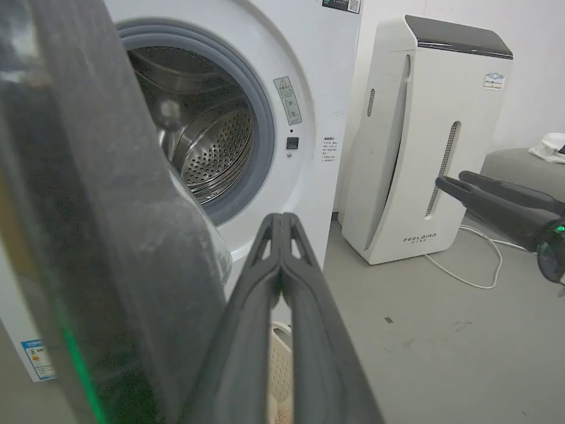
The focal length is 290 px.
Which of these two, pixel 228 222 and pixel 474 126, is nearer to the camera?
pixel 228 222

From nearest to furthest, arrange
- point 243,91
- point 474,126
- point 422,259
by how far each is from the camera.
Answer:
point 243,91, point 474,126, point 422,259

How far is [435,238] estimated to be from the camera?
40.90 inches

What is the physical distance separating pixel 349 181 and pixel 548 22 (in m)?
1.094

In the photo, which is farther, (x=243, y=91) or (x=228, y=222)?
(x=228, y=222)

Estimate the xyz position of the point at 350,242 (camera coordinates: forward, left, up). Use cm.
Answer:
(105.8, -24.7, -11.3)

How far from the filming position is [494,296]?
892mm

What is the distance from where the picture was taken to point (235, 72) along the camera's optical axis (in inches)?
17.07

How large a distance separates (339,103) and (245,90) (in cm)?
16.7

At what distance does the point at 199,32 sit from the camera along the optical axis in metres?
0.395

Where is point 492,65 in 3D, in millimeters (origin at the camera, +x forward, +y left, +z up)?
(745, -578, 403)

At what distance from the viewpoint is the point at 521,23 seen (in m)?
1.048

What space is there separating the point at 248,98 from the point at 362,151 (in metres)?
0.555

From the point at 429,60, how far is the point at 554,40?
984 mm

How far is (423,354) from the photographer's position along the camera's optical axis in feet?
2.271

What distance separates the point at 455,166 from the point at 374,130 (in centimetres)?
28.5

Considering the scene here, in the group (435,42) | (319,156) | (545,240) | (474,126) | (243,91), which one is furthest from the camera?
(474,126)

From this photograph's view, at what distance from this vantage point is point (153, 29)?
1.233 feet

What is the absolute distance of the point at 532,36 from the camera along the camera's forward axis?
1.087 m

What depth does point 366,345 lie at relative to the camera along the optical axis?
706mm

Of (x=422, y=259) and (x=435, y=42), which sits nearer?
(x=435, y=42)

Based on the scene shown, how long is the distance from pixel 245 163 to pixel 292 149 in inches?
3.52

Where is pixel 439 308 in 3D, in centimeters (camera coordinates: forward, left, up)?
(83.2, -45.9, -28.4)
